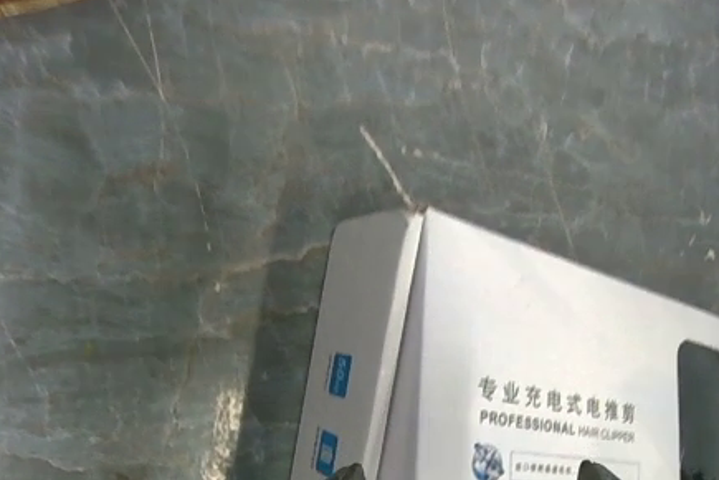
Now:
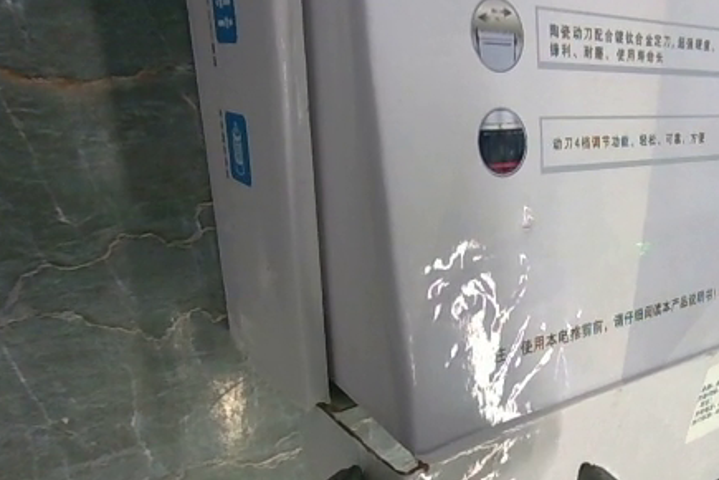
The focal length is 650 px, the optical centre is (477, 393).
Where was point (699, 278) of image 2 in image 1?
out of view
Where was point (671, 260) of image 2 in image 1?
out of view
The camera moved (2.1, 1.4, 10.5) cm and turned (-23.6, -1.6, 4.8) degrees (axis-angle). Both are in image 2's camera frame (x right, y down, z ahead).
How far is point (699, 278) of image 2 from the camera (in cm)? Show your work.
Same point in image 1: out of view, so can't triangulate
Depth by eye ~ 18.2 cm
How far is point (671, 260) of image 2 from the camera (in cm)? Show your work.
Same point in image 1: out of view, so can't triangulate
Depth by eye ~ 17.2 cm
